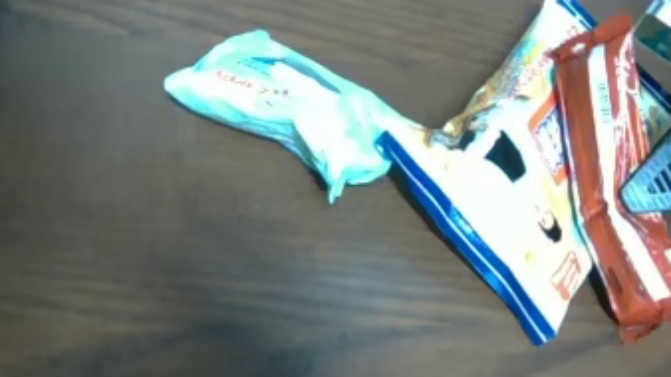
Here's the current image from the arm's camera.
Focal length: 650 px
> Depth comparison between the spot at pixel <10, 239> and the spot at pixel <268, 131>: which is farther? Tell me briefly.
I'd go with the spot at pixel <268, 131>.
> Which of the spot at pixel <207, 38> or the spot at pixel <529, 227> is the shorter distance from the camera? Tell me briefly.
The nearer one is the spot at pixel <529, 227>.
> From the camera's point of view, which is nearer: the spot at pixel <346, 44> or the spot at pixel <122, 183>? Tell me briefly.
The closer one is the spot at pixel <122, 183>.
